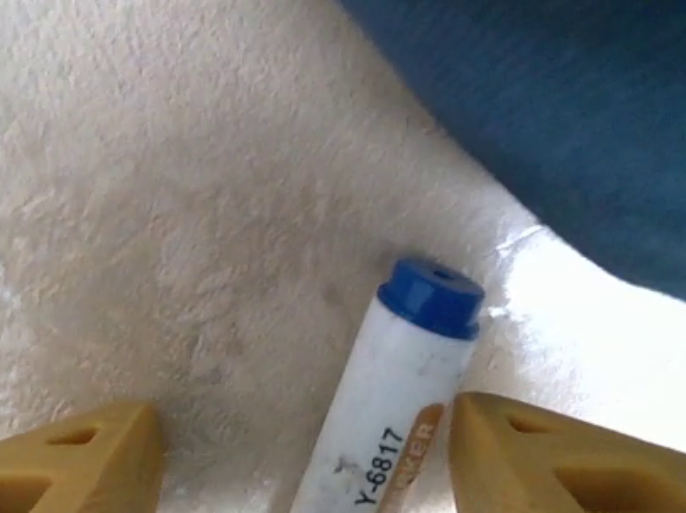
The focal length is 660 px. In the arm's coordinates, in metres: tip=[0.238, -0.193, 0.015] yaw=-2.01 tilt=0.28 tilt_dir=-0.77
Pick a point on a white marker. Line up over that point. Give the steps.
White marker: at (366, 444)
Spot straight below the gripper: (296, 423)
Error right in the image ≈ 0.008 m
Error up in the image ≈ 0.002 m
Image right, in the arm's axes = (cos(yaw), sin(yaw)) = (cos(-2.01), sin(-2.01)) = (-0.425, -0.905)
Image up, in the arm's axes = (-sin(yaw), cos(yaw)) = (0.905, -0.425)
Move = error right * image right + error up * image up = 0.008 * (-0.425, -0.905) + 0.002 * (0.905, -0.425) = (-0.002, -0.008) m
Target = tip + move = (0.238, -0.193) + (-0.002, -0.008) = (0.236, -0.201) m
Length of the move = sqrt((-0.002)^2 + (-0.008)^2) = 0.008 m
Already lined up (within 0.02 m)? 0.008 < 0.02, so yes
